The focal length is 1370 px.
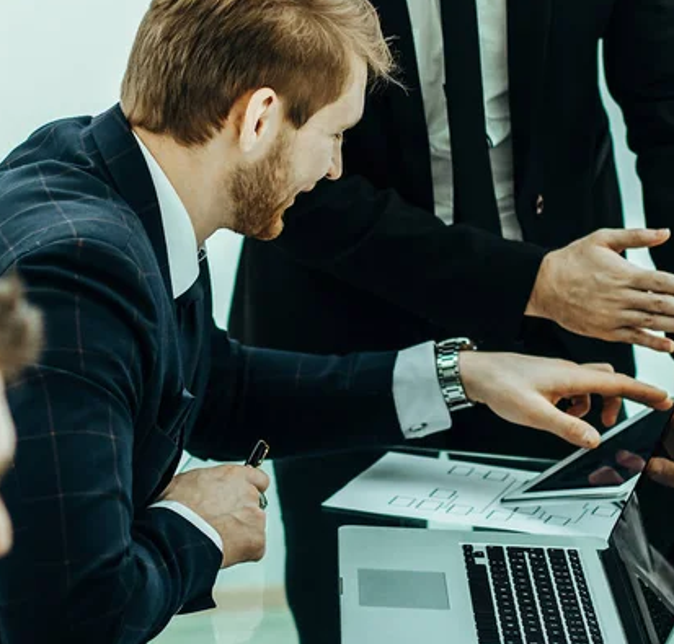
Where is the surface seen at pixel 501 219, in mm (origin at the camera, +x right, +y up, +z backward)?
(246, 153, -2031)

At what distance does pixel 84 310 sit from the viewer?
3.89 ft

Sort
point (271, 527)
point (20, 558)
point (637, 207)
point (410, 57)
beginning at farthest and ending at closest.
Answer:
point (637, 207), point (410, 57), point (271, 527), point (20, 558)

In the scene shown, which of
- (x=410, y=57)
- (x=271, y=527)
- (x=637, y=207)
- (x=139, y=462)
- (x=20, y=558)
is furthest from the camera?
(x=637, y=207)

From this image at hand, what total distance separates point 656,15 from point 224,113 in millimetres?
846

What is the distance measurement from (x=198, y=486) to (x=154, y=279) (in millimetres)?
271

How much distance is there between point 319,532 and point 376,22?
0.59 metres

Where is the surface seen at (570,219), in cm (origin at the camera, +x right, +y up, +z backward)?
(35, 16, -205)

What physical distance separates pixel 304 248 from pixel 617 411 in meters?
0.49

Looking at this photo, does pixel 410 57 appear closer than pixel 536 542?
No

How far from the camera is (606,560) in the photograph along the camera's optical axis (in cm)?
145

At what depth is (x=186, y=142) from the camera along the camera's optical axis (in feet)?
4.75

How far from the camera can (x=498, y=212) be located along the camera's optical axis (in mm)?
2002

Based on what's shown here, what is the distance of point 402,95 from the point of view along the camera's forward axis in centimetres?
190

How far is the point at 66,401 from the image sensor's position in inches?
45.3

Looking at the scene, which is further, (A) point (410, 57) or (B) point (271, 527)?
(A) point (410, 57)

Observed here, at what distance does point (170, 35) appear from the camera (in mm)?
1438

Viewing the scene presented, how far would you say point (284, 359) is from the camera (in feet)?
5.92

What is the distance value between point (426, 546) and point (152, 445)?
0.33m

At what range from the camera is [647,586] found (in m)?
1.31

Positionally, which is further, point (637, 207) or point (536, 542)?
point (637, 207)

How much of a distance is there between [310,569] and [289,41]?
1.84 feet

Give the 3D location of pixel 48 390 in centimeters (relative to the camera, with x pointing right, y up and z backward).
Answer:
(-24, -6, -115)
